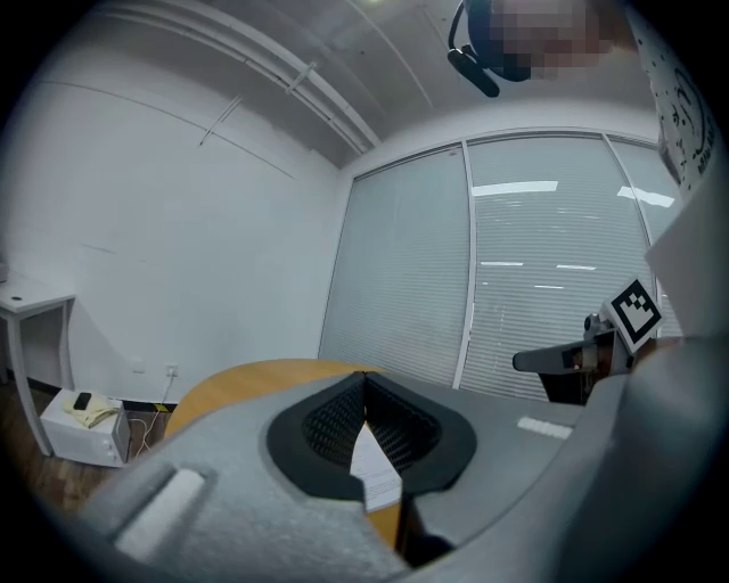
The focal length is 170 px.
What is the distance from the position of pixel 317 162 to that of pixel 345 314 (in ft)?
5.476

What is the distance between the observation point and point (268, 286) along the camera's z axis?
1.283 m

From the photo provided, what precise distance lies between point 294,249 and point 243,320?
0.733 m

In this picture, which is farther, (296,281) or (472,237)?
(296,281)

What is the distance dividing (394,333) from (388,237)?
67.3 centimetres

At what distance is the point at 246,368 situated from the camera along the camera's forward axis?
1.886ft

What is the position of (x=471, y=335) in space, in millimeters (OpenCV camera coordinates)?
(534, 223, 759)

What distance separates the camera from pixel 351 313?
126.6 centimetres

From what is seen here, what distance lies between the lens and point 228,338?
1059 millimetres

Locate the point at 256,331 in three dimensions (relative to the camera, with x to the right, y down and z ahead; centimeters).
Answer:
(-84.1, 32.6, 121.0)

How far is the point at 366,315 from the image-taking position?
118.2 centimetres

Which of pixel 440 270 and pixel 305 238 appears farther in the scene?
pixel 305 238

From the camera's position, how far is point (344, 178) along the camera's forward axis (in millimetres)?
1716

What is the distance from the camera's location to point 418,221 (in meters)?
1.084

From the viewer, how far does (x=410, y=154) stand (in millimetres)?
1205

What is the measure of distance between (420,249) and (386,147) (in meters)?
1.262

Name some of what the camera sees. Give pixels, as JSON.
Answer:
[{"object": "white desk", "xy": [30, 308]}]

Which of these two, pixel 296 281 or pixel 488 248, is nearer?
pixel 488 248
